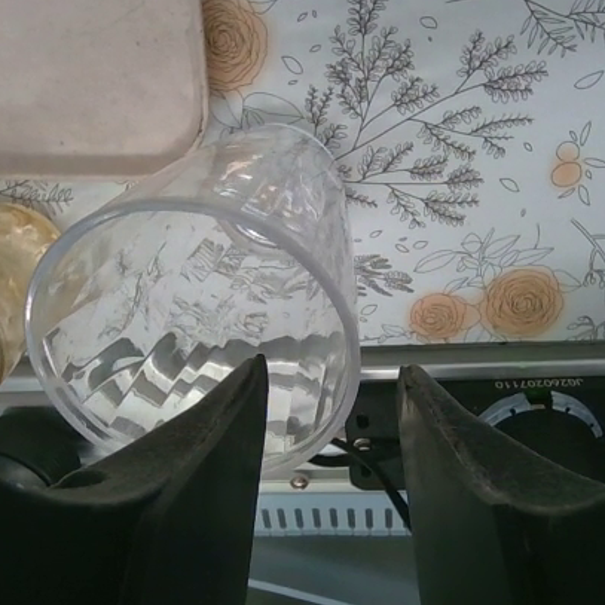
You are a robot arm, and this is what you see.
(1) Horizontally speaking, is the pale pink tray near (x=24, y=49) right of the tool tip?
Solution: Nope.
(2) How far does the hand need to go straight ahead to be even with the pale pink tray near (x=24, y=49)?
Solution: About 15.1 centimeters.
